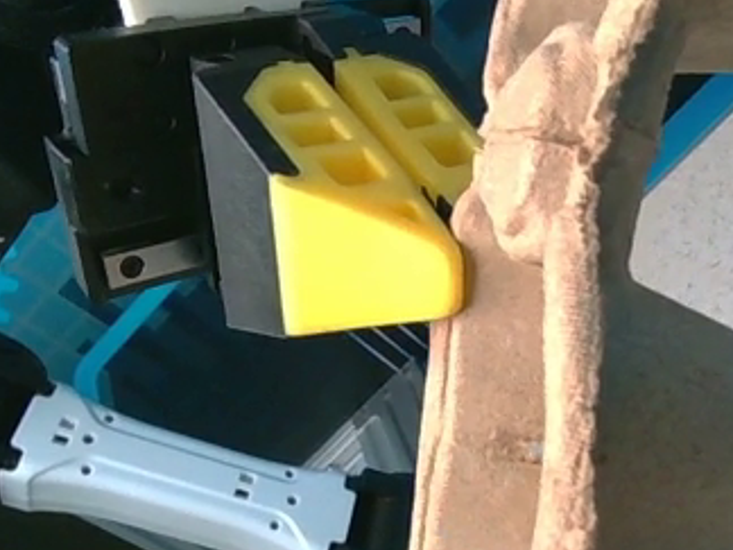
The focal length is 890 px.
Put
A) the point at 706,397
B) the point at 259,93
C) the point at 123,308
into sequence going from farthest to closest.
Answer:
1. the point at 123,308
2. the point at 259,93
3. the point at 706,397

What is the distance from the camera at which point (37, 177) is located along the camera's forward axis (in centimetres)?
30.9

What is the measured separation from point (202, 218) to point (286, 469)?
0.34 metres

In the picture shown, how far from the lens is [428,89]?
0.648ft

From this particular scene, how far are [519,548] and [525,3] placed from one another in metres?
0.10

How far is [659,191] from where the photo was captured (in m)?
0.76

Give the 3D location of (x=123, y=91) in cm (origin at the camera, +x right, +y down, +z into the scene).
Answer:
(-5.1, -3.9, 20.1)

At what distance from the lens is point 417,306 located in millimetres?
169

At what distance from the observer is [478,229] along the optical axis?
16.0cm

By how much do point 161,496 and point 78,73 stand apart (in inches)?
14.48

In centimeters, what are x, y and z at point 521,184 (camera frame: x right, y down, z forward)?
(2.0, -1.2, 11.5)

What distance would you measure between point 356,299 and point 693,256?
0.57m

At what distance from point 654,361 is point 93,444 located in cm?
47.3

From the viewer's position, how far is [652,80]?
93mm

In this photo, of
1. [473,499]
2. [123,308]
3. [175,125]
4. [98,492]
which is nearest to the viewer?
[473,499]

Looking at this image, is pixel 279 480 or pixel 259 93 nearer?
pixel 259 93

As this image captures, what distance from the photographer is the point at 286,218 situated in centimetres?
17.0

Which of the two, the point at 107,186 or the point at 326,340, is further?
the point at 326,340

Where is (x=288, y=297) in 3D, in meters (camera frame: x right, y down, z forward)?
(-0.015, 0.005, 0.177)

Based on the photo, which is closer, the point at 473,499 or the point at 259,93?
the point at 473,499

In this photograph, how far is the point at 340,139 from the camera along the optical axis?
18.4 centimetres

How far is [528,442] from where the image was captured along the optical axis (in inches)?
6.57

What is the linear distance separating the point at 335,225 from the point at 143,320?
66.7 cm
